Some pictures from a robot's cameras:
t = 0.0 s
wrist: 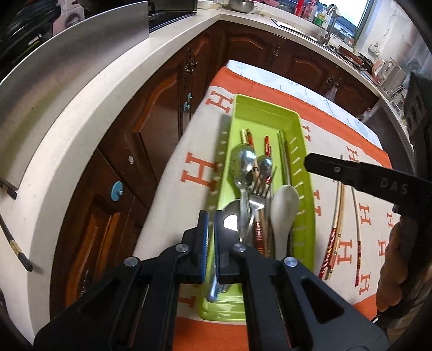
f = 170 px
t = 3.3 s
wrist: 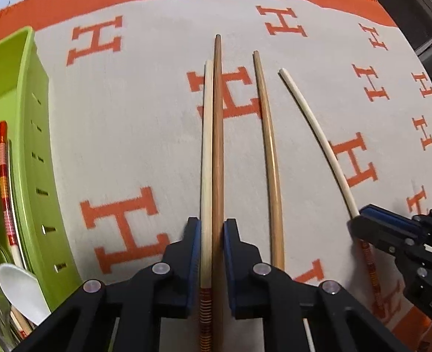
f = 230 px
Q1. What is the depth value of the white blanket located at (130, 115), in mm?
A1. 135 millimeters

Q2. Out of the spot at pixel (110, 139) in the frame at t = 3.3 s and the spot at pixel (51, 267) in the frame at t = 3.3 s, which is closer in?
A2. The spot at pixel (51, 267) in the frame at t = 3.3 s

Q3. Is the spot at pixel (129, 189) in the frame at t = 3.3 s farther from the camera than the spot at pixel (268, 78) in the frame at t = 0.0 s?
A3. No

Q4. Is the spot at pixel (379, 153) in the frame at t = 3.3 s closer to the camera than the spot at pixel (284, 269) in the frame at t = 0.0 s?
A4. No

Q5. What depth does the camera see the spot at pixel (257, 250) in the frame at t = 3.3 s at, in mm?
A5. 96 millimeters

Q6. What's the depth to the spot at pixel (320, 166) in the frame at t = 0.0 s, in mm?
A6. 129 millimeters

